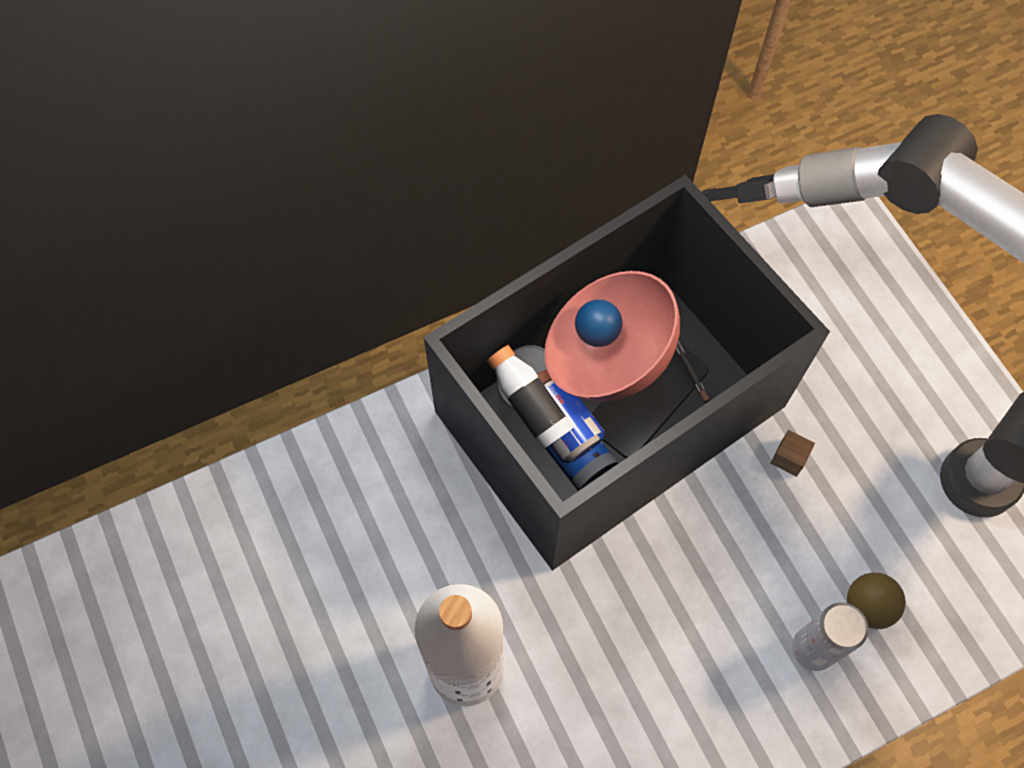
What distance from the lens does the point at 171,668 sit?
1306 mm

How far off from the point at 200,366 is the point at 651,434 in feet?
2.985

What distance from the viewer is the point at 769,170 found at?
2.332m

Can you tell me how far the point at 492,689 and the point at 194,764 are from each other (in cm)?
35.2

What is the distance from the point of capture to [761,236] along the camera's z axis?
1.554 metres

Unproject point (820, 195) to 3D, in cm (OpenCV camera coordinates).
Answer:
(35.1, -21.4, 125.3)

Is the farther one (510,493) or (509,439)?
(510,493)

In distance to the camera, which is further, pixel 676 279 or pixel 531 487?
pixel 676 279

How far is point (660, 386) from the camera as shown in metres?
1.377

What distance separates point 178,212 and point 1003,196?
1052 millimetres

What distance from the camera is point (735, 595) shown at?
1345mm

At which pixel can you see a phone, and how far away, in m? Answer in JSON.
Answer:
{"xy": [647, 407], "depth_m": 1.370}

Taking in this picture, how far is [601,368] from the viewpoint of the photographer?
1.314m

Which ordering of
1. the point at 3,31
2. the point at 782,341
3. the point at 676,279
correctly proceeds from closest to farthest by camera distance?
the point at 3,31 → the point at 782,341 → the point at 676,279

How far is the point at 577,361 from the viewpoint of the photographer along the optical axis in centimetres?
131.9

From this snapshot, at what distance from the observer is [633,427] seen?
136.2cm

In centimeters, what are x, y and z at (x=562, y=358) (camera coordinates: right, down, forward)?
(6.0, -3.0, 131.2)

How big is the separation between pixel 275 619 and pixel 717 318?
677 mm

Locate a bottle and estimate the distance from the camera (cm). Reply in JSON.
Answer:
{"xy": [461, 643], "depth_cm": 105.1}
